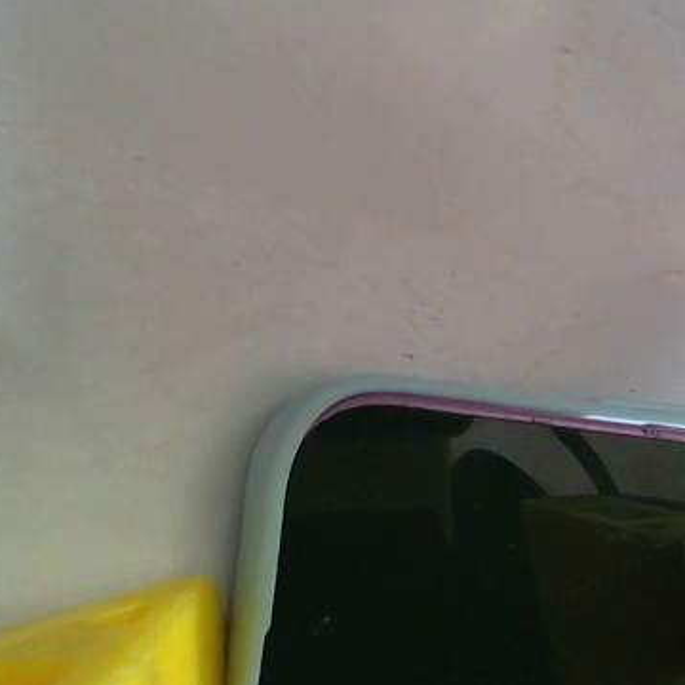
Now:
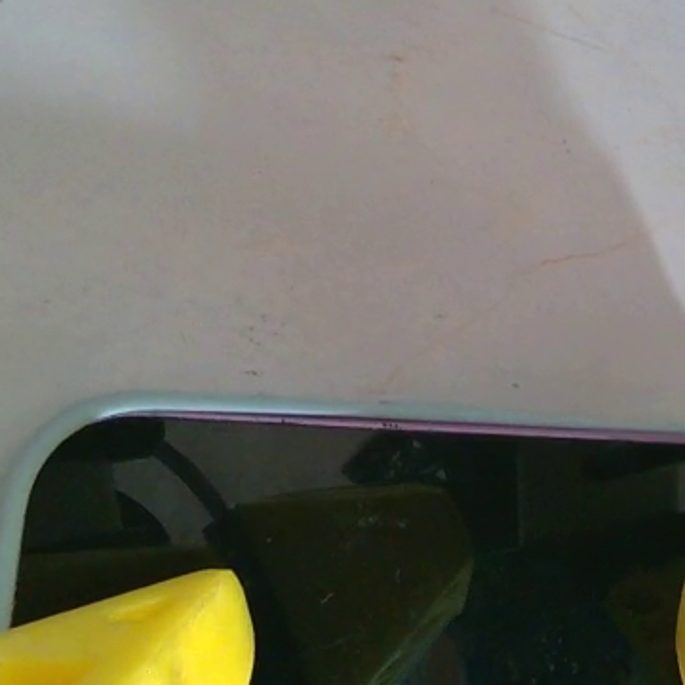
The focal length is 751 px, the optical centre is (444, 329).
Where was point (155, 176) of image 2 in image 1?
[342, 146]
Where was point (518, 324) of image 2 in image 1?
[641, 331]
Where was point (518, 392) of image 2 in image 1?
[633, 398]
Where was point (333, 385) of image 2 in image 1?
[478, 375]
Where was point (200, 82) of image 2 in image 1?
[391, 54]
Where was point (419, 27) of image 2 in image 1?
[589, 21]
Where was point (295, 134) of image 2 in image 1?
[470, 117]
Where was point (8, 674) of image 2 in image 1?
on the gripper
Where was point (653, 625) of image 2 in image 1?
out of view
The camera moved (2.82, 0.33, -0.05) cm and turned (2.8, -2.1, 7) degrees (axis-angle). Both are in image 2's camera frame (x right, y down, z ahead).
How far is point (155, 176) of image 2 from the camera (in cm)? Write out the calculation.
Same point in image 1: (342, 146)
Lens distortion: small
With the camera's turn undone = (342, 146) rotated by (-2.8, 2.1, -7) degrees = (352, 197)
Disparity in x = 352 - 155 = 197 px
Pixels from centre = 352 - 444 = -92 px
Depth = (focal length * move right - pixels from centre * move ahead) / disparity = (751 * 2.82 - (-92) * (-0.05)) / 197 = (2117.82 - 4.6) / 197 = 2113.22 / 197 = 10.7 cm
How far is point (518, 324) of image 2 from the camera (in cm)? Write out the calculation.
Same point in image 1: (641, 331)
Lens distortion: small
With the camera's turn undone = (641, 331) rotated by (-2.8, 2.1, -7) degrees = (672, 342)
Disparity in x = 672 - 518 = 154 px
Pixels from centre = 672 - 444 = 228 px
Depth = (focal length * move right - pixels from centre * move ahead) / disparity = (751 * 2.82 - 228 * (-0.05)) / 154 = (2117.82 - (-11.4)) / 154 = 2129.22 / 154 = 13.8 cm
